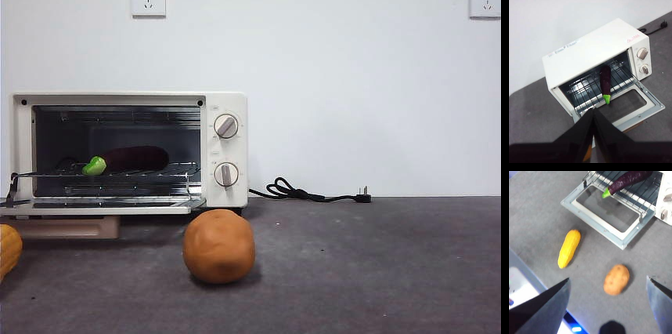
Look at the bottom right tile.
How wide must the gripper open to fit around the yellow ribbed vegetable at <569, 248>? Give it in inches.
1.8
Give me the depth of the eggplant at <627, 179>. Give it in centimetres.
44.8
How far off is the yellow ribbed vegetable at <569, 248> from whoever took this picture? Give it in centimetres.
49.0
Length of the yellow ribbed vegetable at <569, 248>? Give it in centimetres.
13.6
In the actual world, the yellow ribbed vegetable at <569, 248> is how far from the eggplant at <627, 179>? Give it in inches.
10.8
